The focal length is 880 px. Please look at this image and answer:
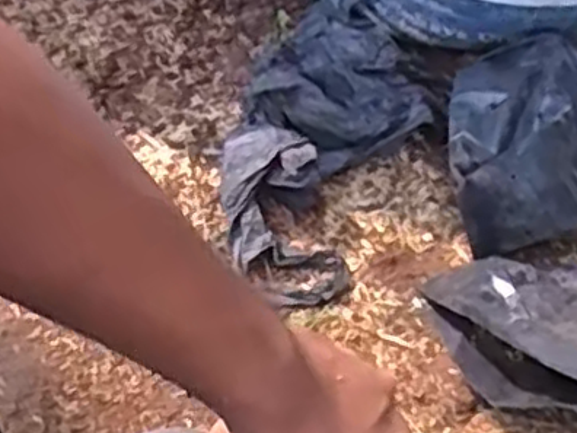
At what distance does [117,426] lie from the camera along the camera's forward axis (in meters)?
0.613

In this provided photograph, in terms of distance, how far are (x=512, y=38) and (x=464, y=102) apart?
0.074 m

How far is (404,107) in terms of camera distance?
72.7cm

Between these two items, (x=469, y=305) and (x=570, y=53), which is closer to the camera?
(x=469, y=305)

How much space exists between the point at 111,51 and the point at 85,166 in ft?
1.687

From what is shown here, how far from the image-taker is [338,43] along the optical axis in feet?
2.500

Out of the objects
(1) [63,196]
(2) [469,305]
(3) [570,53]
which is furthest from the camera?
(3) [570,53]

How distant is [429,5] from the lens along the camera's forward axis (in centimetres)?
70.8

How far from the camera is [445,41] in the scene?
745 mm

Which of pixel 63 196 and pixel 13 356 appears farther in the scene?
pixel 13 356

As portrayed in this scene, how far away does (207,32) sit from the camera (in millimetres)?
759

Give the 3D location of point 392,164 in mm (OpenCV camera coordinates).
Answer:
(86, -43, 724)

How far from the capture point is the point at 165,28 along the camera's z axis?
75.5 cm

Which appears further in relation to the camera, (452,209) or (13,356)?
(452,209)

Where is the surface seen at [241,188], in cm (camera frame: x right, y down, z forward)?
(-3.5, -2.1, 65.9)

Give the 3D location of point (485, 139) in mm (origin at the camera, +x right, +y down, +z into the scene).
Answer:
(150, -59, 667)

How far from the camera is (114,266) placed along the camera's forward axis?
275 mm

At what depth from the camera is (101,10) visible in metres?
0.757

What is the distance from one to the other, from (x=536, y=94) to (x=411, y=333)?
208 mm

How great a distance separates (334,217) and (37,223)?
458mm

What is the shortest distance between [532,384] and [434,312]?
9.4 cm

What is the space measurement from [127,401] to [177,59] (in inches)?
11.53

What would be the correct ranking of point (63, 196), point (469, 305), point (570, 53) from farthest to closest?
point (570, 53) → point (469, 305) → point (63, 196)
